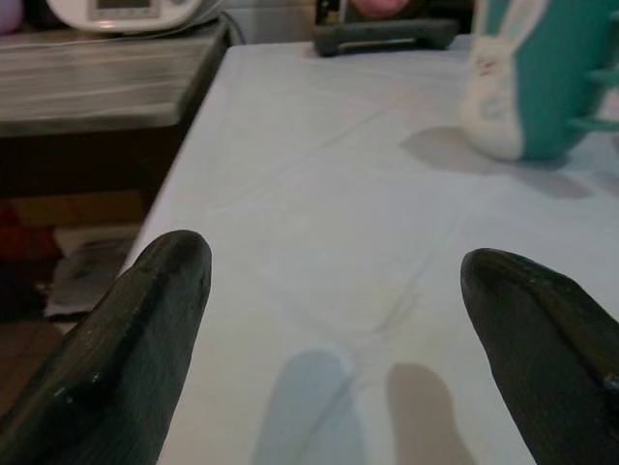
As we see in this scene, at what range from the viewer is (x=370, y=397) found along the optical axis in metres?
0.117

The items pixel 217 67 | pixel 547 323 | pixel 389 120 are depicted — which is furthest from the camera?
pixel 217 67

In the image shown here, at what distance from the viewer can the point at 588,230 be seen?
0.185 m

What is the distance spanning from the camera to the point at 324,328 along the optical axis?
140 millimetres

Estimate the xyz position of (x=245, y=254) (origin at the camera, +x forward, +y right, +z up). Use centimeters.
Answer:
(17.6, -3.0, -1.1)

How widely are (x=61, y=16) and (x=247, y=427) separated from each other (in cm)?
77.2

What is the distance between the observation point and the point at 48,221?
36.90 inches

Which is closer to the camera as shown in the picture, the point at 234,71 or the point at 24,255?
the point at 234,71

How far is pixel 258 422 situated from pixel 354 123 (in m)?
0.251

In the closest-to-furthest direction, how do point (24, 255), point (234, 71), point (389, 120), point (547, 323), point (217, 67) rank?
1. point (547, 323)
2. point (389, 120)
3. point (234, 71)
4. point (217, 67)
5. point (24, 255)

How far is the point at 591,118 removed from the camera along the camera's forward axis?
0.659 feet

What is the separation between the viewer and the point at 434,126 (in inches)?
11.84

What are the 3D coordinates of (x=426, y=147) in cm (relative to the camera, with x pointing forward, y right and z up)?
(26.8, 7.8, 5.7)

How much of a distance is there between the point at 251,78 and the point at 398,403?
40.9 cm

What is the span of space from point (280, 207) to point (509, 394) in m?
0.149

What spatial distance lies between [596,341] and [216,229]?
0.535 feet

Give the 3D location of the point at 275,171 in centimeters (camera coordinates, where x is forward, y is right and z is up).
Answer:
(24.5, -2.3, 3.7)

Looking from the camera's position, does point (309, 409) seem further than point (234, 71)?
No

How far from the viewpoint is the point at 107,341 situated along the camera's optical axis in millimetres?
58

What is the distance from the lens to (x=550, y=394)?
0.067 meters

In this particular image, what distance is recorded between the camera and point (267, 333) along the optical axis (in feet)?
0.454

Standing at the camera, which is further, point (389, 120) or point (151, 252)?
point (389, 120)

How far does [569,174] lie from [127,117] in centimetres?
34.7
